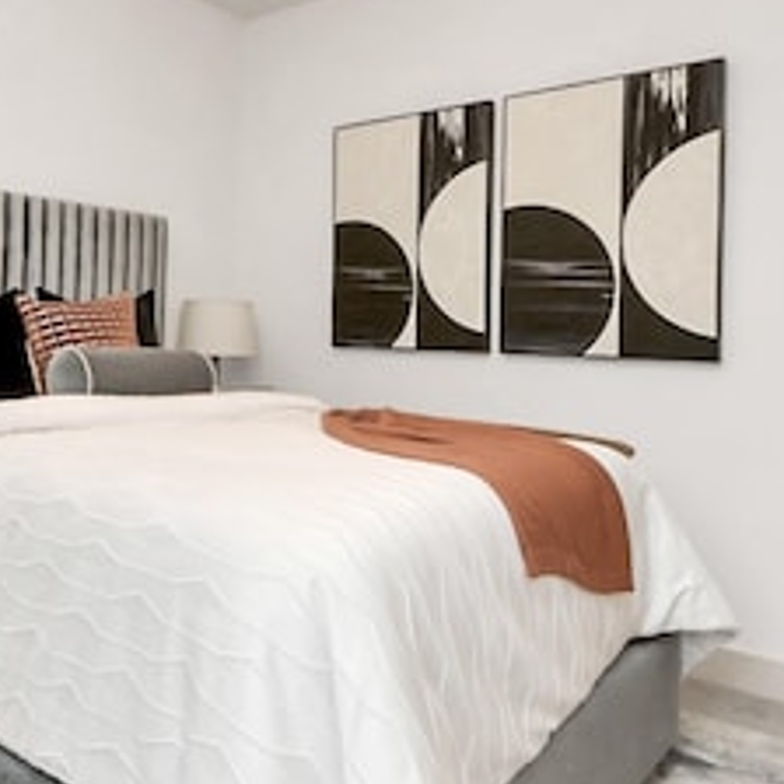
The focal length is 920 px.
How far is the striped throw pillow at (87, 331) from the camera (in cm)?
289.1
